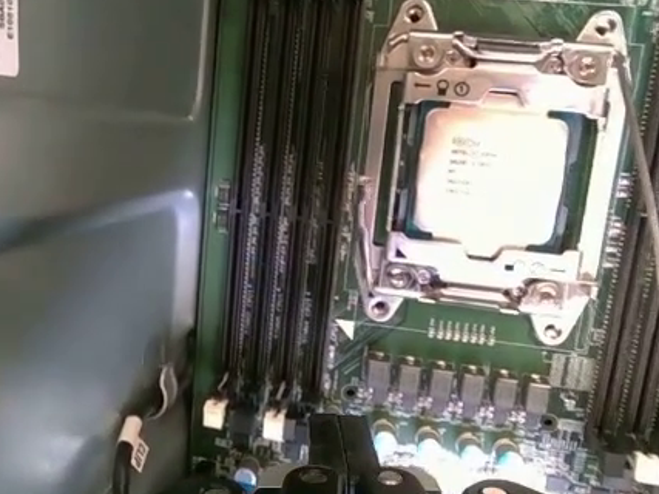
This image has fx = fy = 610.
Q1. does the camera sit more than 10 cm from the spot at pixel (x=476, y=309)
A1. yes

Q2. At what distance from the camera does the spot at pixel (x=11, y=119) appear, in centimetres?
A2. I'd estimate 10.2 cm.

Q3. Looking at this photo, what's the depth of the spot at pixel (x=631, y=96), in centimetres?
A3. It's roughly 18.3 cm from the lens.

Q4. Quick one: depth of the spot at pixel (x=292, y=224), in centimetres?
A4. It's about 20.1 cm away.

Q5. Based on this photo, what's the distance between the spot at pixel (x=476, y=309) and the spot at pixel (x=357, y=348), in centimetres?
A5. Just about 4.1 cm.

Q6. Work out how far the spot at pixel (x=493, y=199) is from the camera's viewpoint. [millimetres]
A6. Approximately 188 mm.

